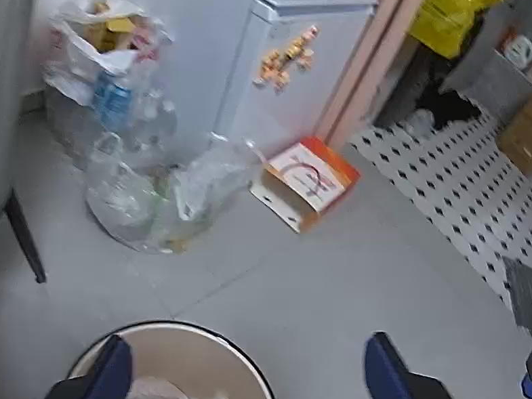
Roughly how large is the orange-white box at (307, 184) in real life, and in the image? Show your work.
True size ≈ 21.1 cm
Edges: (276, 156), (331, 206)
Size in pixels = √((331 - 276)² + (206 - 156)²) = 74 px
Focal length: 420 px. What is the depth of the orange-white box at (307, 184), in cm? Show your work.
Depth = focal length × true size / size in pixels = 420 × 21.1 / 74 = 119.8 cm
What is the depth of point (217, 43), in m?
0.858
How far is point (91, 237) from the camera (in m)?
0.970
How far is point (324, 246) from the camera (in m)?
1.170
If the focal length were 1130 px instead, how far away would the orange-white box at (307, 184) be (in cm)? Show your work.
Depth = focal length × true size / size in pixels = 1130 × 21.1 / 74 = 322.2 cm
